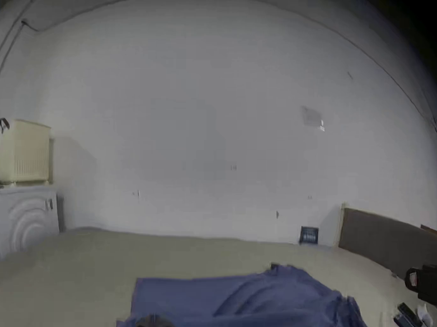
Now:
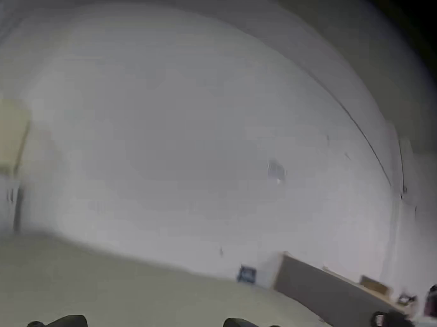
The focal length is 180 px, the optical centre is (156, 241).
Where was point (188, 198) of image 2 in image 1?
[228, 163]
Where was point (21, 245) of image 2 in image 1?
[67, 246]
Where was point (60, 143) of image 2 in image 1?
[85, 143]
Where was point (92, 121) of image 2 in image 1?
[110, 113]
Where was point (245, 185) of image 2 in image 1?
[283, 138]
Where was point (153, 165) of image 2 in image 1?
[183, 137]
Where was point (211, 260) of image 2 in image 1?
[269, 225]
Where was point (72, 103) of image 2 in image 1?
[86, 103]
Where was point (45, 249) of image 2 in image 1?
[93, 245]
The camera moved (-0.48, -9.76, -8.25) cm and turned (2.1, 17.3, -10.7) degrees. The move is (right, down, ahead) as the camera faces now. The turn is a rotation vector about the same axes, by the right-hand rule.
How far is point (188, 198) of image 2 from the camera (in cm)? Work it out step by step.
Same point in image 1: (228, 163)
Lens distortion: too large to triangulate
Estimated depth ~ 124.2 cm
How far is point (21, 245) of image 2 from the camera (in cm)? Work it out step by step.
Same point in image 1: (67, 246)
Lens distortion: too large to triangulate
Estimated depth ~ 96.4 cm
